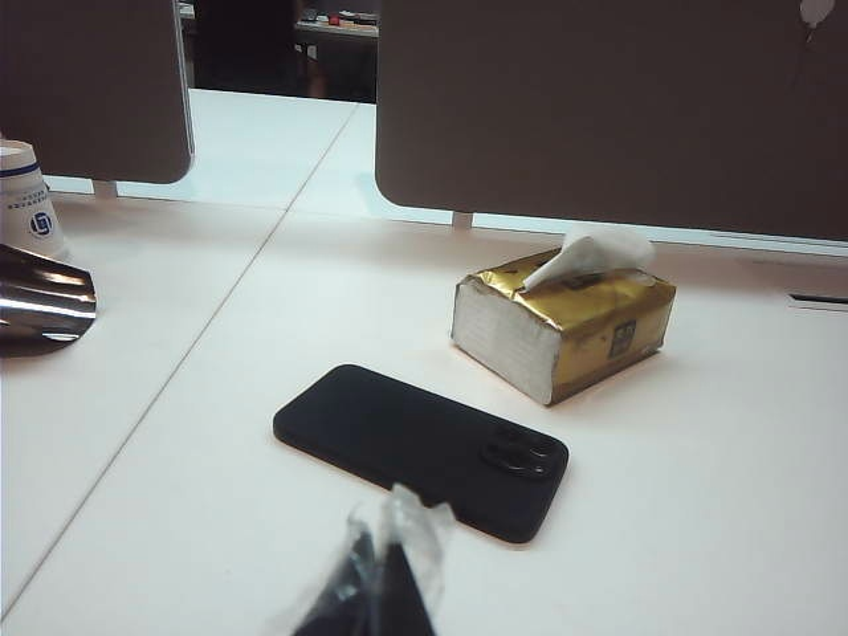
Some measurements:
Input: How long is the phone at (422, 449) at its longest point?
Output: about 16.2 cm
